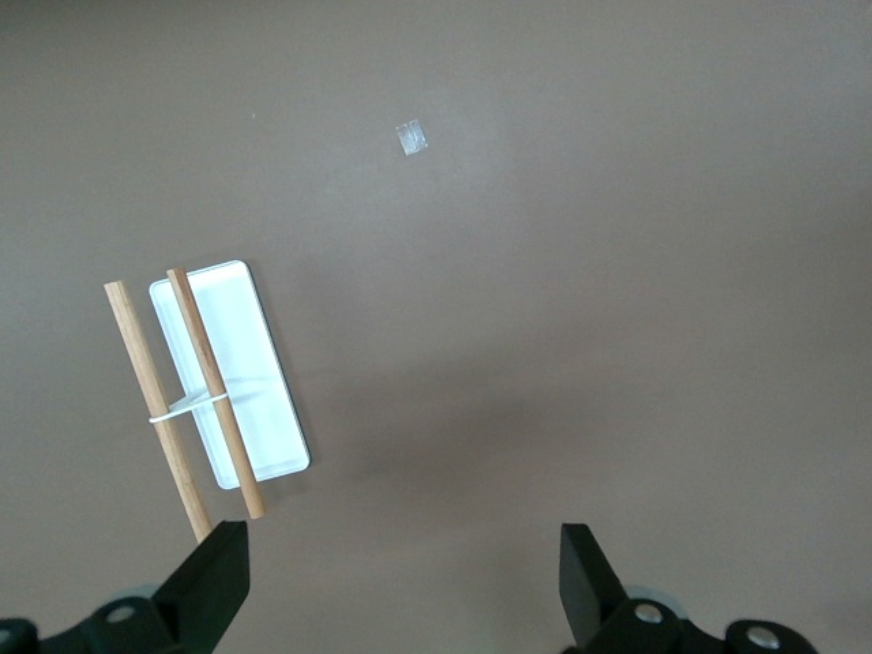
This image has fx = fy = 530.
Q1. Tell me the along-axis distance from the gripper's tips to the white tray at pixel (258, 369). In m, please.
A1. 0.41 metres

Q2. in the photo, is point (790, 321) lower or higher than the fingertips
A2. Higher

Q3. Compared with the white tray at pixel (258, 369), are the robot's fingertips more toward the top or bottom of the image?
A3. Bottom

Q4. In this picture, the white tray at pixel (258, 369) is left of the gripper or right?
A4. Left

